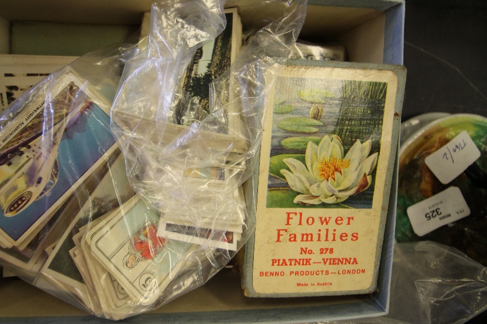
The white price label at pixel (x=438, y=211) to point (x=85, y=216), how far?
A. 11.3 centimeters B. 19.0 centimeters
B. 19.0 centimeters
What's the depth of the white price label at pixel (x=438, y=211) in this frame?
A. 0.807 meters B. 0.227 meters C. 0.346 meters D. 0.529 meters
B. 0.227 meters
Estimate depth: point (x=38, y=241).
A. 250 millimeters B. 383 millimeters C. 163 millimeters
C. 163 millimeters
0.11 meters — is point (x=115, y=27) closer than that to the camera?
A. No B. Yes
A. No
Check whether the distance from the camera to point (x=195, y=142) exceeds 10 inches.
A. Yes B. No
B. No
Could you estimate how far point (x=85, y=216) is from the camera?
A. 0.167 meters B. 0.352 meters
A. 0.167 meters
